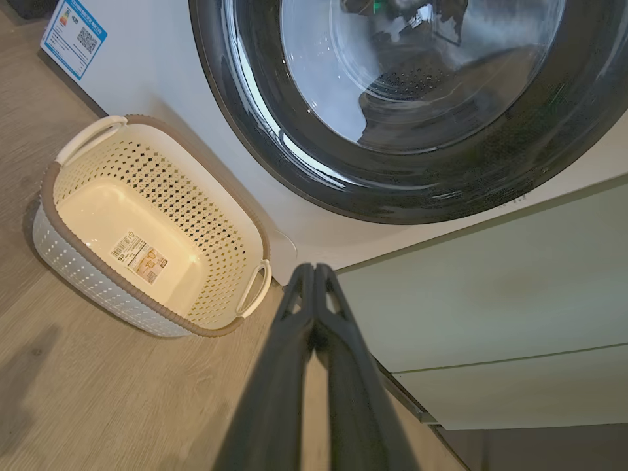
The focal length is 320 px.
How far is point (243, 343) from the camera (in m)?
0.620
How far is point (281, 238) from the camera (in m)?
0.624
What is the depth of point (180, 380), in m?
0.500
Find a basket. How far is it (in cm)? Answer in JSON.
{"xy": [46, 189], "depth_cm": 31.9}
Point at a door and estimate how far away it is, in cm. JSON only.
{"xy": [264, 144], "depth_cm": 45.2}
